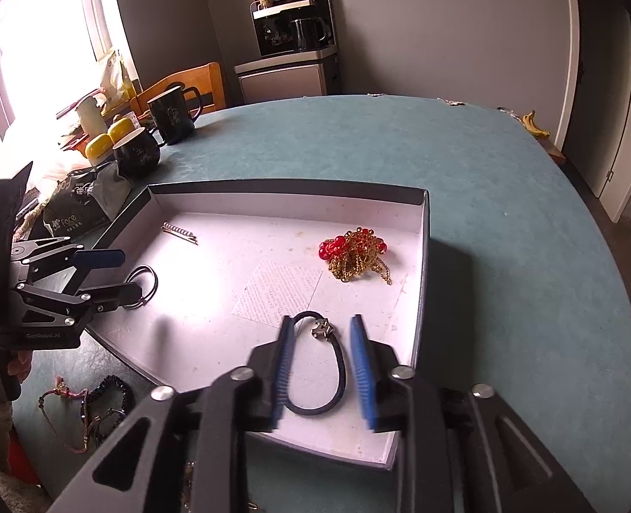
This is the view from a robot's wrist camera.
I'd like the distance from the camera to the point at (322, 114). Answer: The depth is 413 millimetres.
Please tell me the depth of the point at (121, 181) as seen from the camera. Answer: It's about 340 millimetres away.
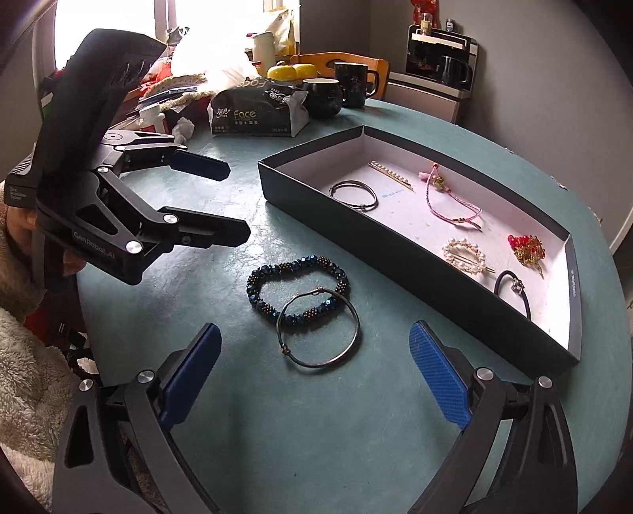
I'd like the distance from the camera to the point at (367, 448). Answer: The depth is 94 millimetres.
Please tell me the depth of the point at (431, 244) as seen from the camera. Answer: It's about 186 millimetres away.
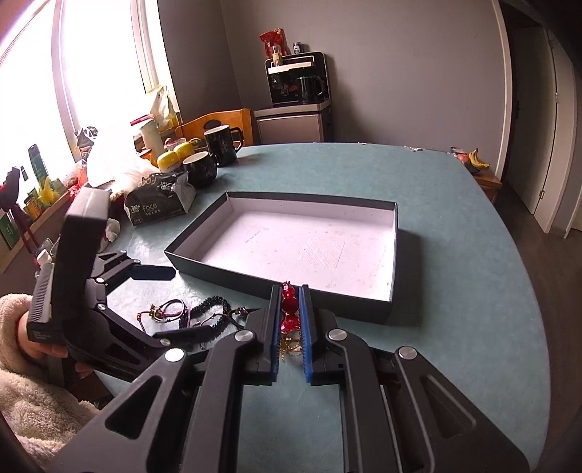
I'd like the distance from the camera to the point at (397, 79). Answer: The depth is 1006 millimetres.
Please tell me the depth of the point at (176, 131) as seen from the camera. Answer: It's about 906 millimetres away.
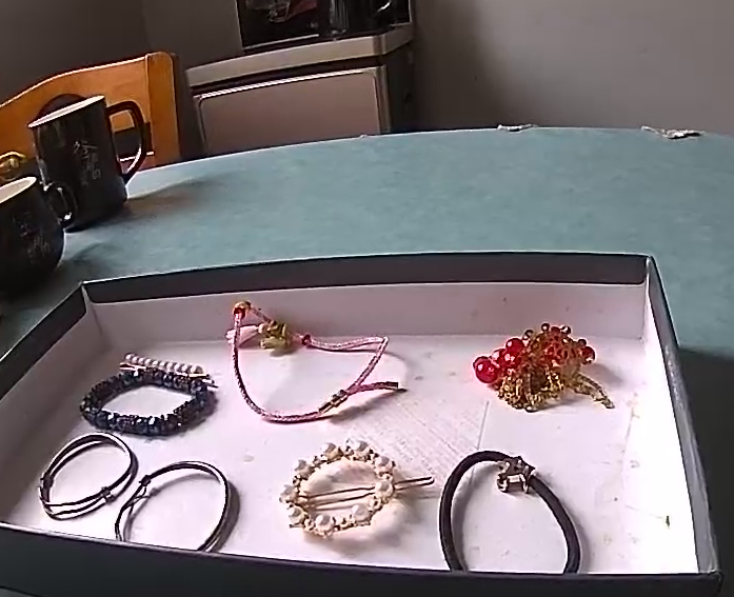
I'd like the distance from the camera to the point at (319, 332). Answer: The depth is 314 millimetres.
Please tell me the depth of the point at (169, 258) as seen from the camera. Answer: It's about 465 millimetres away.
